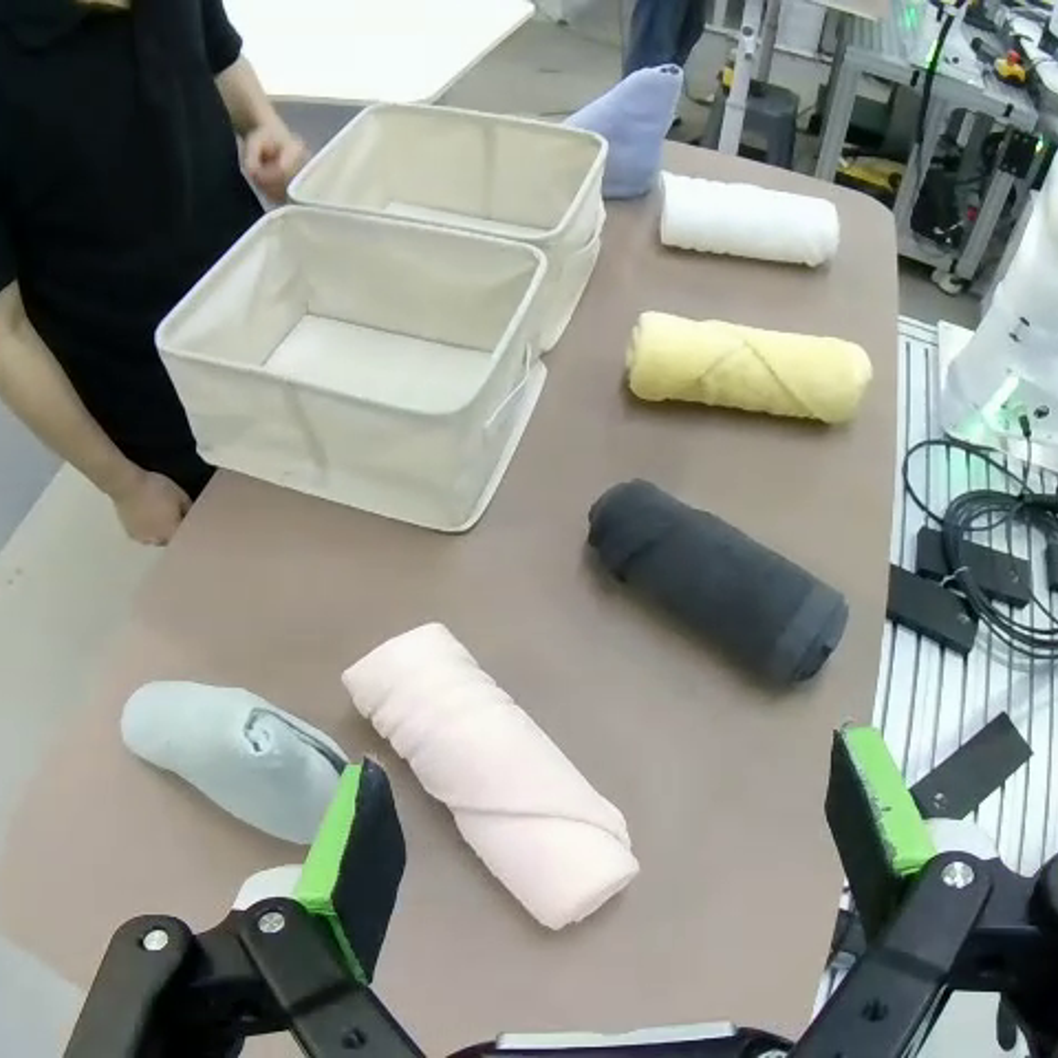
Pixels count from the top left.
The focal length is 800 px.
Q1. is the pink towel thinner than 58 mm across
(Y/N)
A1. N

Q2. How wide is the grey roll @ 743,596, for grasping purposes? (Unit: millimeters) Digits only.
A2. 79

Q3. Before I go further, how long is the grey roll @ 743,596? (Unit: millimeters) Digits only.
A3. 209

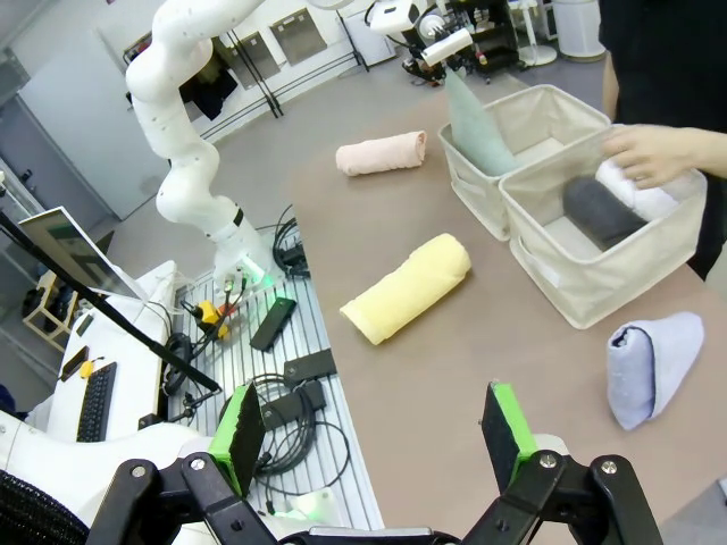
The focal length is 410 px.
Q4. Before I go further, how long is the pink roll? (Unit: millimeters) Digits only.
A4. 221

